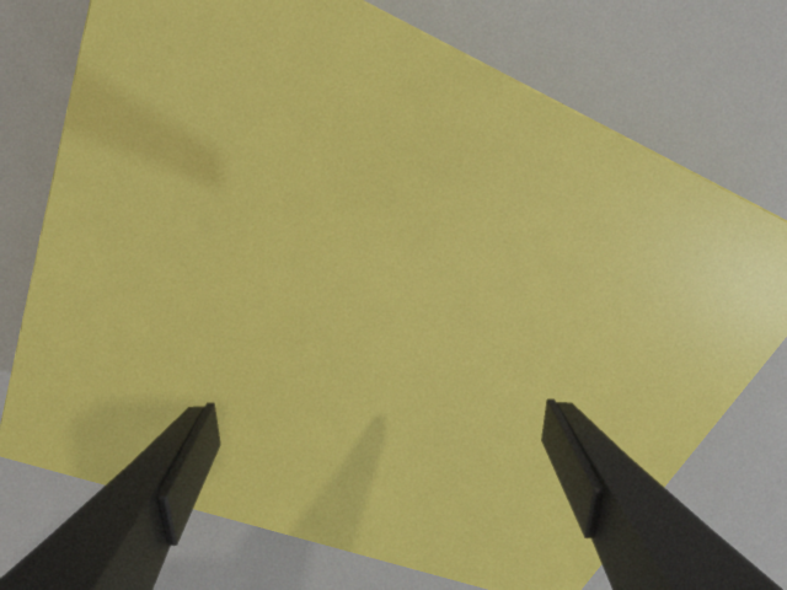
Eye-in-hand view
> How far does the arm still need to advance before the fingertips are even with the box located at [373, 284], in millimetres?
77 millimetres or so.
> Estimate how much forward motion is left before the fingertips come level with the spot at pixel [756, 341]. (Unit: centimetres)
About 8.3 centimetres.
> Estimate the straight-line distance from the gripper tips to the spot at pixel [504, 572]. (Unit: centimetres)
17.0 centimetres in a straight line.
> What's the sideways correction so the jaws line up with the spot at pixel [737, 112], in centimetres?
14.3 centimetres to the right, approximately.
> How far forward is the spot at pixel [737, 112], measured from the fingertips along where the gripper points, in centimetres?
About 13.3 centimetres.
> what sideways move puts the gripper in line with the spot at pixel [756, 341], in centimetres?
About 13.8 centimetres to the right, I think.
